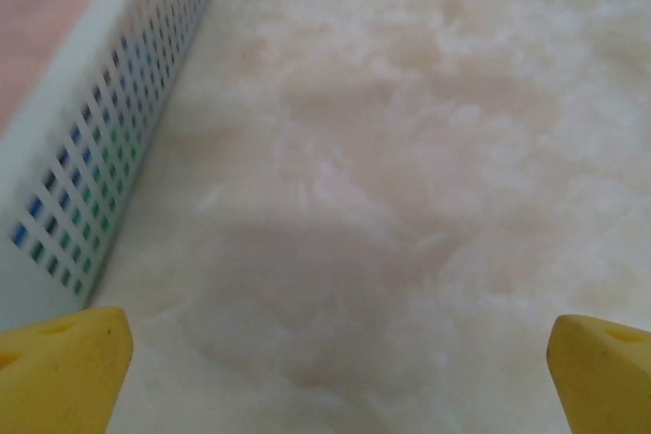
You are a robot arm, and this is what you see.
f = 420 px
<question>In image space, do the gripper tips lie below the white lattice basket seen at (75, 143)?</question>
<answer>yes</answer>
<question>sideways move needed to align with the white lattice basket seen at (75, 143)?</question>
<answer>10.1 cm to the left</answer>
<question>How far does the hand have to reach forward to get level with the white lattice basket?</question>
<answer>roughly 7.9 cm</answer>
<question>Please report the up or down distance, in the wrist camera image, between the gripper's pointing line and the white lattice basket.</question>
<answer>1.4 cm up</answer>
